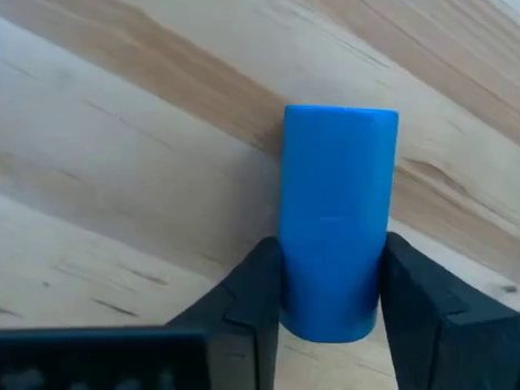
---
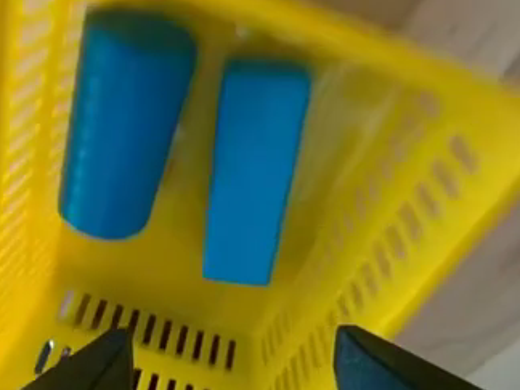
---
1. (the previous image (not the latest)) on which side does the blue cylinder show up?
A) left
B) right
B)
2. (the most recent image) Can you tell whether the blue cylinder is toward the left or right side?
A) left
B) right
A)
